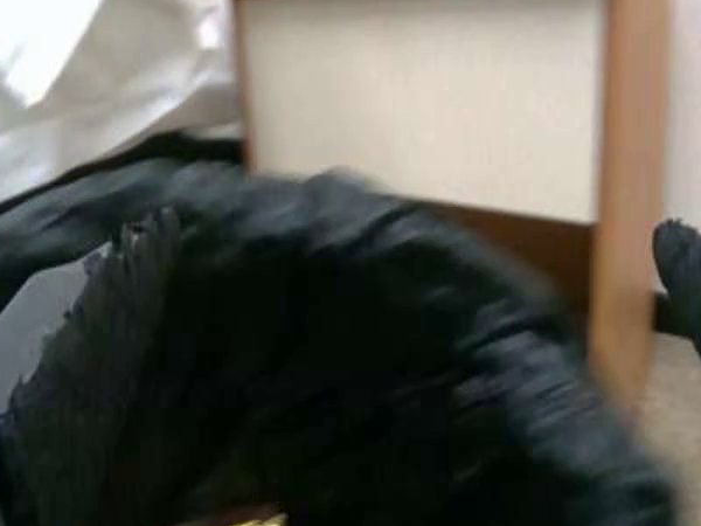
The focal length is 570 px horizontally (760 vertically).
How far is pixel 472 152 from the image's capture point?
48.9 cm

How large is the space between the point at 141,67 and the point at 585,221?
39.3cm

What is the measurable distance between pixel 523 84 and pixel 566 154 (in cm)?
5.3

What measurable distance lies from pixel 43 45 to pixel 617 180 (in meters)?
0.442

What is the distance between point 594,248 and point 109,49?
420mm

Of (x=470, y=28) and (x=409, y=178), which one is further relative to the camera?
(x=409, y=178)

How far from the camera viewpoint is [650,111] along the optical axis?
0.540 meters

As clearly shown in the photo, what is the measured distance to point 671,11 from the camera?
25.69 inches

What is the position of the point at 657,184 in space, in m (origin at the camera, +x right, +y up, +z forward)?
(0.353, 0.068, 0.642)

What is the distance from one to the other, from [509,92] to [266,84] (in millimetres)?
258

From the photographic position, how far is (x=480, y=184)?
49.6 cm

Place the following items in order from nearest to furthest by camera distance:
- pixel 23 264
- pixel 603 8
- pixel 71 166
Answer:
pixel 23 264 → pixel 603 8 → pixel 71 166

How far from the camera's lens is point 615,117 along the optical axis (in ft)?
1.378

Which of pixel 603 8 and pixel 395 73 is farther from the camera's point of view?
pixel 395 73

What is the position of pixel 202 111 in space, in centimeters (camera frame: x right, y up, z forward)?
(-15.5, 12.0, 60.0)

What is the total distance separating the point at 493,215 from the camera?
1.660 ft

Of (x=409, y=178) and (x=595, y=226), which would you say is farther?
(x=409, y=178)

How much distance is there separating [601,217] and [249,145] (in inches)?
14.57

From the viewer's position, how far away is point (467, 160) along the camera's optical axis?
1.623 feet

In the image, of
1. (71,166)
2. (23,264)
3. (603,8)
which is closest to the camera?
(23,264)

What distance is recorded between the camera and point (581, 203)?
452mm

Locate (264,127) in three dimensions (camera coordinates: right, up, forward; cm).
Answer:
(-9.2, 11.0, 61.4)

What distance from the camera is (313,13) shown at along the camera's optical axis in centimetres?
52.8
